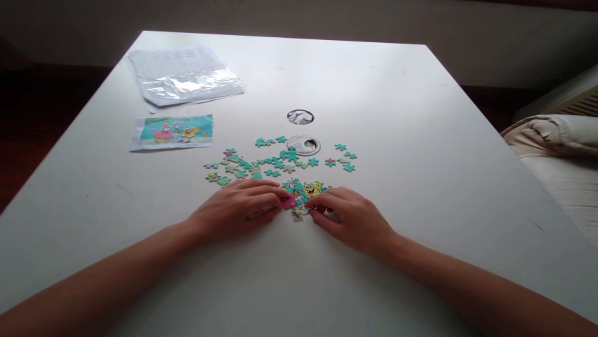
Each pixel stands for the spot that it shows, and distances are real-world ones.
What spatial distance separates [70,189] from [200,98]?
1.065 ft

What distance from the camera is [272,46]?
639mm

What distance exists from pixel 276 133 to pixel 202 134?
148 millimetres

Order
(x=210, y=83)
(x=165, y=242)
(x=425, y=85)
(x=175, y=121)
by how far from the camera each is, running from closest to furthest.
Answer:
(x=165, y=242) < (x=175, y=121) < (x=210, y=83) < (x=425, y=85)

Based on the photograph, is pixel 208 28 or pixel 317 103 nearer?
pixel 317 103

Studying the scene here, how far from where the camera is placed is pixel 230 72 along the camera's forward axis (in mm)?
548

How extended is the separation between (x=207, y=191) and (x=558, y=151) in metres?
1.515

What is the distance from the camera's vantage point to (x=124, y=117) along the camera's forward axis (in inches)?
17.42

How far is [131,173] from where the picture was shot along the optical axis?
1.230ft

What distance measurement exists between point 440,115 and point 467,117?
0.069 meters

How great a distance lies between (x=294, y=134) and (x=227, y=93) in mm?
220

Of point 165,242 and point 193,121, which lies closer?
point 165,242

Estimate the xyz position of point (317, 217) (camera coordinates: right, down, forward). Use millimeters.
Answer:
(27, 94, 328)

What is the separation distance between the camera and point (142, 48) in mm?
579

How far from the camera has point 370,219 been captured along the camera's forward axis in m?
0.294

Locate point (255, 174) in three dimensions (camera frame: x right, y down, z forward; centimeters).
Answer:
(-7.8, 1.5, 39.6)

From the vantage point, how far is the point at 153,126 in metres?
0.437

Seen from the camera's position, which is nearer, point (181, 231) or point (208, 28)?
point (181, 231)

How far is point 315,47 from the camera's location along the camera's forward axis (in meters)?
0.673

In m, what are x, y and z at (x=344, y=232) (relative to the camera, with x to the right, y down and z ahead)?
(0.059, 0.111, 0.301)

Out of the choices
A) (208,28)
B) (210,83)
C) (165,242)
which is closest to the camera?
(165,242)

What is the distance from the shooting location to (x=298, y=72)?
23.17 inches

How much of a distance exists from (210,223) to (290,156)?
0.210 meters
